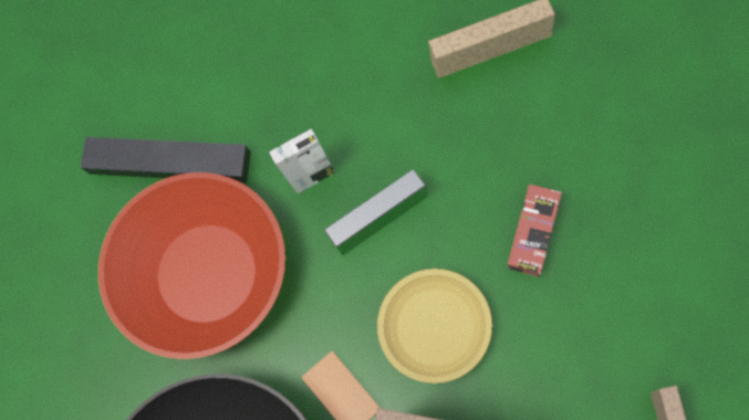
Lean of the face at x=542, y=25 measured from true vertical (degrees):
0°
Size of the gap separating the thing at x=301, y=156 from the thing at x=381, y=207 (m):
0.048 metres
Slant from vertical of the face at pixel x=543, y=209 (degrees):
90°
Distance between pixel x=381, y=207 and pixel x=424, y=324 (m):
0.103 metres
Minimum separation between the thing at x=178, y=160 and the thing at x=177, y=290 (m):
0.019 metres
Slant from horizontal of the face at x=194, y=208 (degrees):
51°
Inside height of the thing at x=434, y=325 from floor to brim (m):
0.012 metres
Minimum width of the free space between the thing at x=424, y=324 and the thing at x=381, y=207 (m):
0.050 metres
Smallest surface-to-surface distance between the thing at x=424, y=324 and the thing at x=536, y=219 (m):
0.032 metres
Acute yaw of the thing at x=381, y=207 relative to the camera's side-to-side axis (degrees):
34°
